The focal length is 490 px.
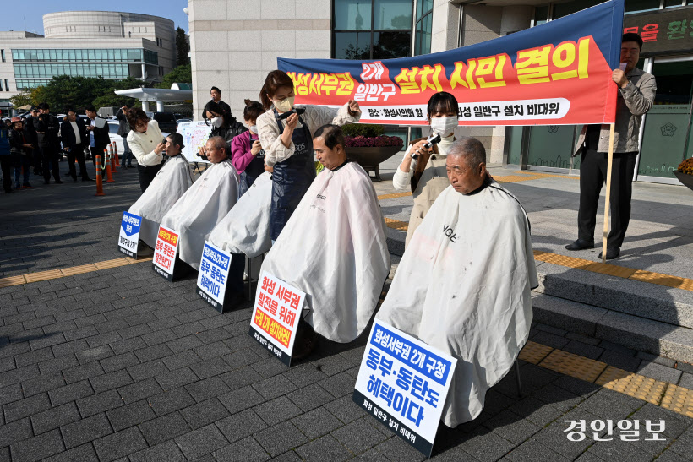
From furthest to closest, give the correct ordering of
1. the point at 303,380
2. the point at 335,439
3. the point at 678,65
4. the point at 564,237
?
the point at 678,65 → the point at 564,237 → the point at 303,380 → the point at 335,439

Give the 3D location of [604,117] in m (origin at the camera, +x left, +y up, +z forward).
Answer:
(-2.42, 1.06, 4.60)

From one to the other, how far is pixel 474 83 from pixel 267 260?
3.20 meters

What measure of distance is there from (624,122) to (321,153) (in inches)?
124

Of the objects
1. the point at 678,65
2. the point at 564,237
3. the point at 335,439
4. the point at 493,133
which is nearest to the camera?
the point at 335,439

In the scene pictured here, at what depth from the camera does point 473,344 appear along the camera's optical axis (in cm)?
268

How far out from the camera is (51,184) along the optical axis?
13672mm

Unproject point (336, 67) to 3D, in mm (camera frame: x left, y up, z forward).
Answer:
(136, 2282, 6871)

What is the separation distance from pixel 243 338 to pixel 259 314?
0.31 metres

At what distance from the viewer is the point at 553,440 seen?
2.76 metres

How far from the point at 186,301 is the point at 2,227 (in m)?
5.52

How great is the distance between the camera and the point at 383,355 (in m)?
2.92

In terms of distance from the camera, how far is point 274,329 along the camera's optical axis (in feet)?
12.5

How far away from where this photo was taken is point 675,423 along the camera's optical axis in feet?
9.47

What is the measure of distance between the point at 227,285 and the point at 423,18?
14.7 metres

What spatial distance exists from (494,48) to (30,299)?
549cm

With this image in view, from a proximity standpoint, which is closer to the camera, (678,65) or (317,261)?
(317,261)

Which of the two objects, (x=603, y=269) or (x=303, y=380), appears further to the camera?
(x=603, y=269)

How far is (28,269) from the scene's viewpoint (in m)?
6.07

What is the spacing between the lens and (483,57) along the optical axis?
536 centimetres

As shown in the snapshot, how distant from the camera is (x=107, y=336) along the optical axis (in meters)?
4.14

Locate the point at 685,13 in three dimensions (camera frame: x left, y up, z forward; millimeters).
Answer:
(-6914, 4443, 10008)

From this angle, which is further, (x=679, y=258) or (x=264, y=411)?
(x=679, y=258)
